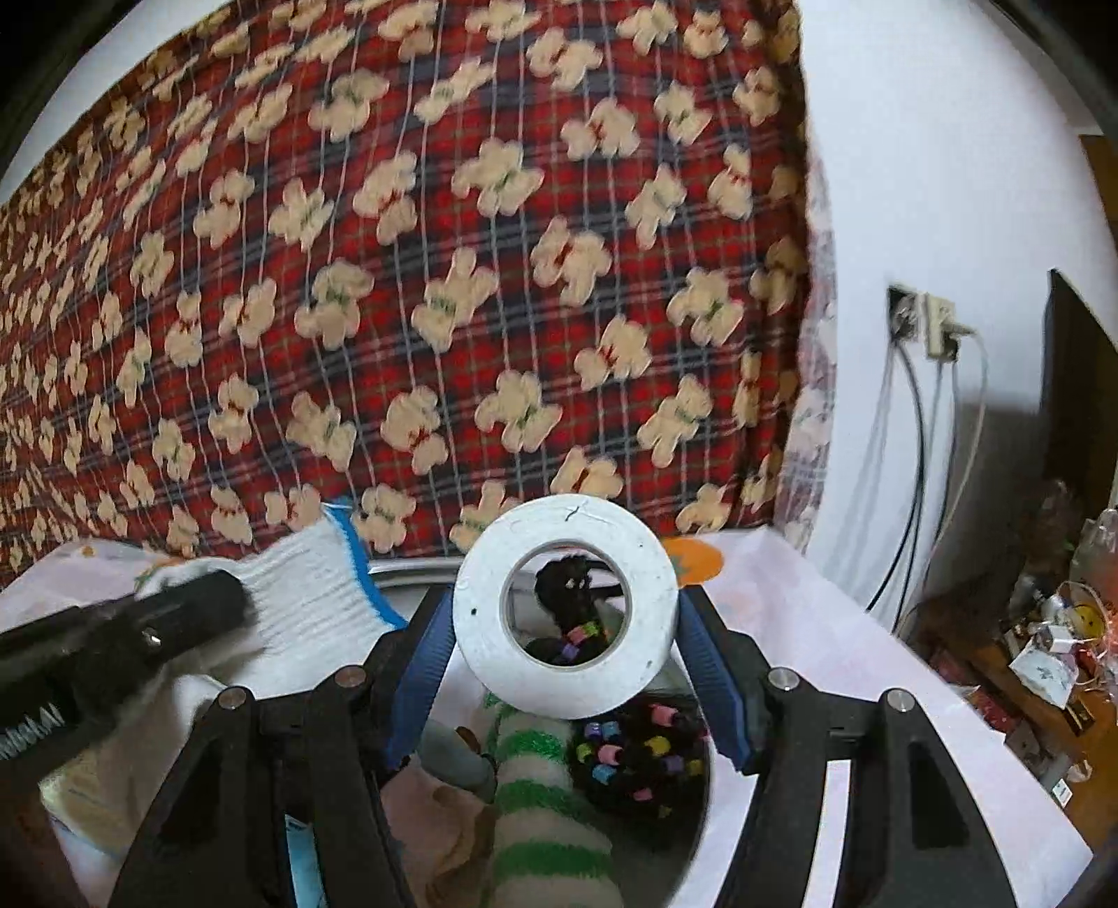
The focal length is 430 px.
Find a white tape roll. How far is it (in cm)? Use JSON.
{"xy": [560, 691], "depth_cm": 10.7}
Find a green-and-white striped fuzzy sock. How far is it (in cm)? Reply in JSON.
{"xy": [537, 786], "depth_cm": 12.1}
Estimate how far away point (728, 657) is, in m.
0.083
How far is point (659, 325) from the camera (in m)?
0.373
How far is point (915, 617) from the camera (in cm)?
56.3
